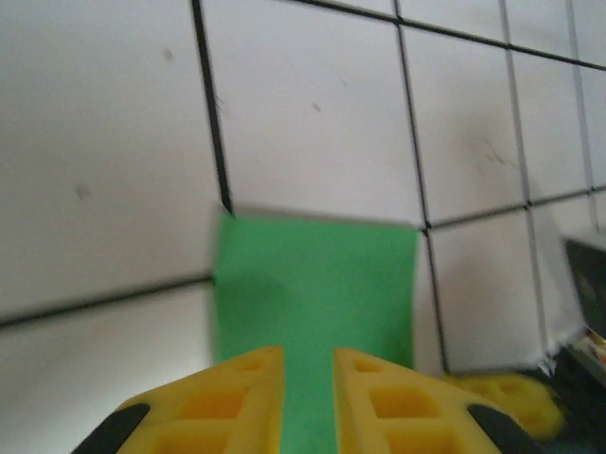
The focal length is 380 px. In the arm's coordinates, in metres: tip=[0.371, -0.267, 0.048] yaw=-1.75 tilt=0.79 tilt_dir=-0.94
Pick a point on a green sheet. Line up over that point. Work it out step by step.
Green sheet: at (312, 288)
Going straight down, the gripper lands at: (239, 338)
Offset right in the picture ≈ 0.030 m
Offset up in the picture ≈ 0.017 m
Picture right, in the arm's axes = (cos(yaw), sin(yaw)) = (cos(-1.75), sin(-1.75)) = (-0.178, -0.984)
Picture up, in the arm's axes = (-sin(yaw), cos(yaw)) = (0.984, -0.178)
Move = offset right * picture right + offset up * picture up = 0.030 * (-0.178, -0.984) + 0.017 * (0.984, -0.178) = (0.011, -0.033) m
Target = tip + move = (0.371, -0.267) + (0.011, -0.033) = (0.382, -0.300) m
Length of the move = sqrt(0.011^2 + (-0.033)^2) = 0.035 m
Lined up before moving (within 0.02 m)? 0.035 >= 0.02, so no
